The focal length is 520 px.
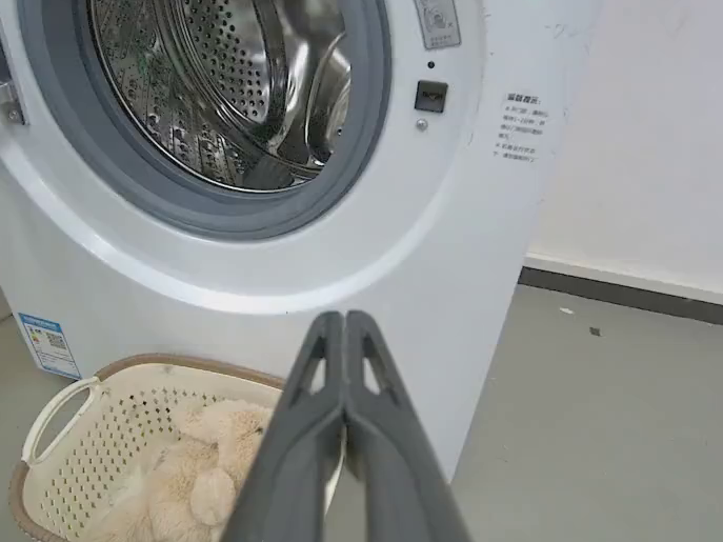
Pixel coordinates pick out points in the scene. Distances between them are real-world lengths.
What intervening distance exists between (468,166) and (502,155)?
26 mm

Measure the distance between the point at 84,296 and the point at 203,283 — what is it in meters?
0.168

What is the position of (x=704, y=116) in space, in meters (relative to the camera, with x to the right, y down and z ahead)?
(0.515, -0.232, 0.803)

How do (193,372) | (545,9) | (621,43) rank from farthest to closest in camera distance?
(621,43) > (193,372) > (545,9)

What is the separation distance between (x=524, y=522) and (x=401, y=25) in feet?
1.875

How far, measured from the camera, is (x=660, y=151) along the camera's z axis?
2.769 feet

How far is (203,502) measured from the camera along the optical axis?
0.482 metres

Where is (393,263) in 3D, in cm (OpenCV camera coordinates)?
(2.8, -0.6, 47.0)

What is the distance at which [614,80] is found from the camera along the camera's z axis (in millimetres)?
807

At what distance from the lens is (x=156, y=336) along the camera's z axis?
24.01 inches

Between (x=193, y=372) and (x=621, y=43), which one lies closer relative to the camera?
(x=193, y=372)

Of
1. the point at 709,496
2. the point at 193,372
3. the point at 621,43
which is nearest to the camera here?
the point at 193,372

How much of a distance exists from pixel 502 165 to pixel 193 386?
0.433 meters

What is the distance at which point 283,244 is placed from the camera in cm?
50.7

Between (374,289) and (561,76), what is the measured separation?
0.233 m

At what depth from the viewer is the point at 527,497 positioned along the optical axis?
0.655m

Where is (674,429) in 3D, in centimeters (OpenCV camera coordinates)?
(46.1, 23.5, 76.6)

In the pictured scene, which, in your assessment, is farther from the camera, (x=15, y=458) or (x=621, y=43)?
(x=621, y=43)

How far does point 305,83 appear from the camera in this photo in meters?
0.803

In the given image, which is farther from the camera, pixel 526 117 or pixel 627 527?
pixel 627 527

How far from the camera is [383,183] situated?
1.469 feet

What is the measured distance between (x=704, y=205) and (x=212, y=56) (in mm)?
833

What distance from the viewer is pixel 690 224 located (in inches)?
35.16
